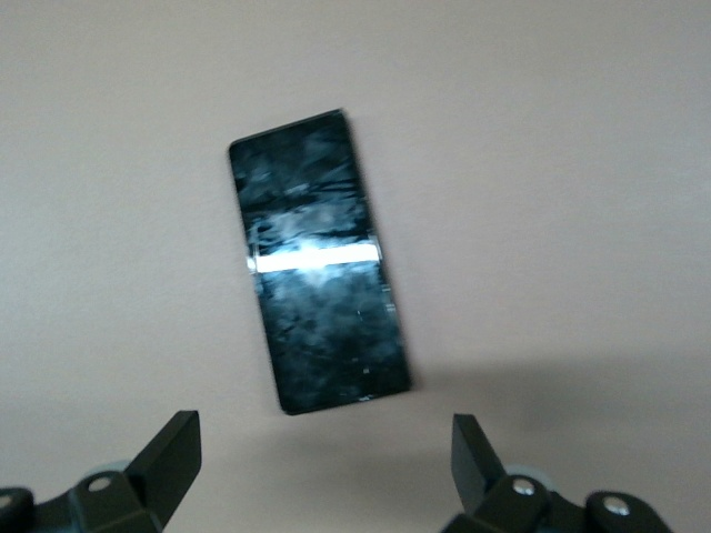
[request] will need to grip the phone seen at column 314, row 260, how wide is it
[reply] 0.07 meters
